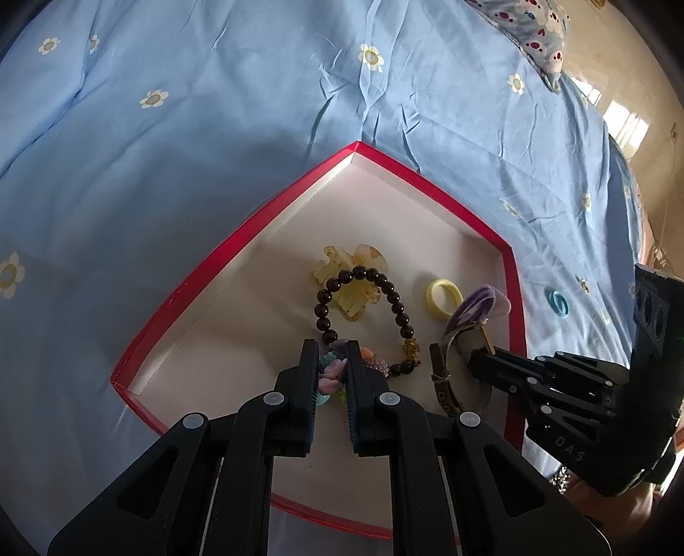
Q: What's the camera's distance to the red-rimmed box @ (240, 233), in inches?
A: Approximately 5.2 inches.
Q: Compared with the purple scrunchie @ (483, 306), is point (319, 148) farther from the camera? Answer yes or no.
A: yes
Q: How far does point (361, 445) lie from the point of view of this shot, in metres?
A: About 0.063 metres.
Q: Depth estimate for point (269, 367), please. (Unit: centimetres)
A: Estimated at 12.3 centimetres.
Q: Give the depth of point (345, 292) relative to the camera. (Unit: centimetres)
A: Estimated at 14.7 centimetres.
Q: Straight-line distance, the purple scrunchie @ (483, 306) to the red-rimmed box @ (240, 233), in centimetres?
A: Around 15.3 centimetres.
